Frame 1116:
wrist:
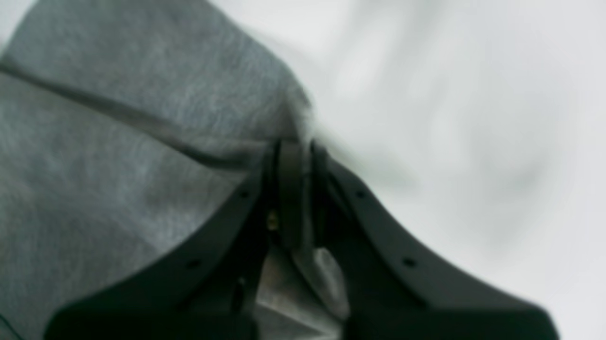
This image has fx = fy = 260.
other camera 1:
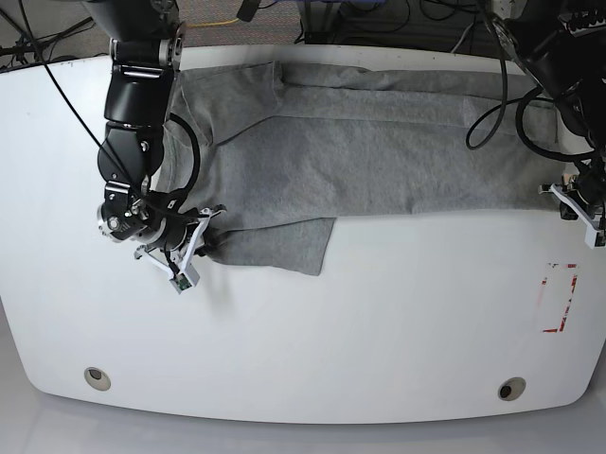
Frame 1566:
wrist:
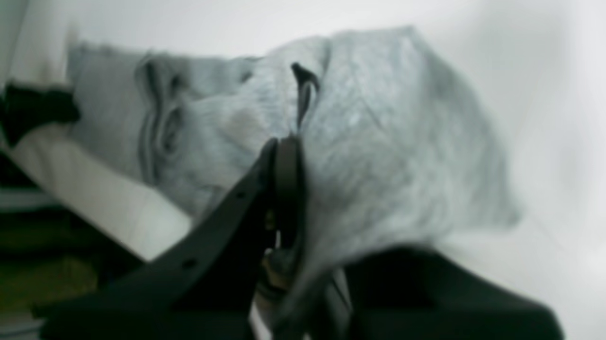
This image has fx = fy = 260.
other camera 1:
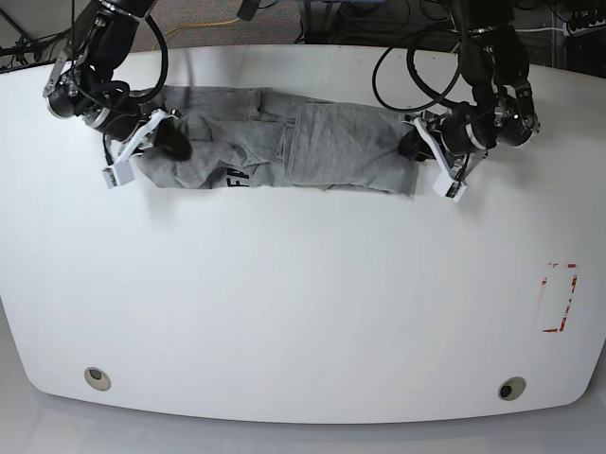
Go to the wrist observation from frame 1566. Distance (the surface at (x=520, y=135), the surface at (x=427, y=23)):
99 mm
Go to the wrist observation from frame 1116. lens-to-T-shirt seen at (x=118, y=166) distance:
127 mm
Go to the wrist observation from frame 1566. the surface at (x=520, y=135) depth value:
160 mm
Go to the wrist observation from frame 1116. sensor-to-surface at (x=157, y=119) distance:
128 mm
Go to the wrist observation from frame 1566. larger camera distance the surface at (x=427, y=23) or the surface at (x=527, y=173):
the surface at (x=427, y=23)
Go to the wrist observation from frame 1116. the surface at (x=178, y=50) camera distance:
129 mm
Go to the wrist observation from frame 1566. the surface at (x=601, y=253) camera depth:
142 mm
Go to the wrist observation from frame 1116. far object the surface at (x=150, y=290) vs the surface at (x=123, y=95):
the surface at (x=123, y=95)
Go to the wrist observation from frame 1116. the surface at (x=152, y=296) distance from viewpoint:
49 mm
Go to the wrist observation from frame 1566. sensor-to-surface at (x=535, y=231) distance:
155 mm
